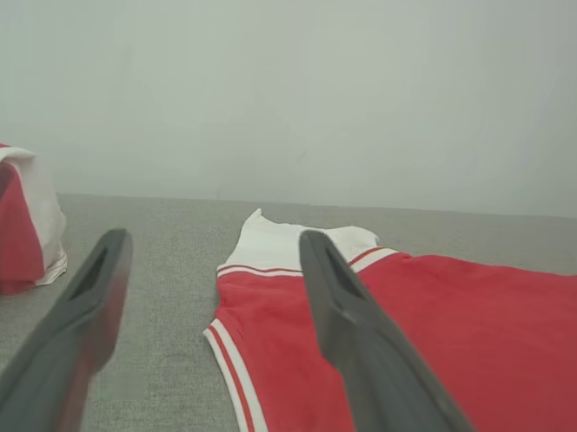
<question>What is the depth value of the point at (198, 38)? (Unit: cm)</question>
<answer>about 55.0 centimetres</answer>
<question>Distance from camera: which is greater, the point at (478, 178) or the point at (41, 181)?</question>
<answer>the point at (478, 178)</answer>
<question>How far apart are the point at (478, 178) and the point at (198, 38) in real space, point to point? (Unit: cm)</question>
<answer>about 52.4 centimetres</answer>
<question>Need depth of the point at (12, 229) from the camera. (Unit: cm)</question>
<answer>about 23.5 centimetres</answer>
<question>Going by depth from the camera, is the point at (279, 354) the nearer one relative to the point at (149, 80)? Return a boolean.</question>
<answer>true</answer>
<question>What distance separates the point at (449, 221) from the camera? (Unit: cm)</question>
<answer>about 53.6 centimetres</answer>
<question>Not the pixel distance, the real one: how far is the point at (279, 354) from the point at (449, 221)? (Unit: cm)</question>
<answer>about 33.7 centimetres</answer>
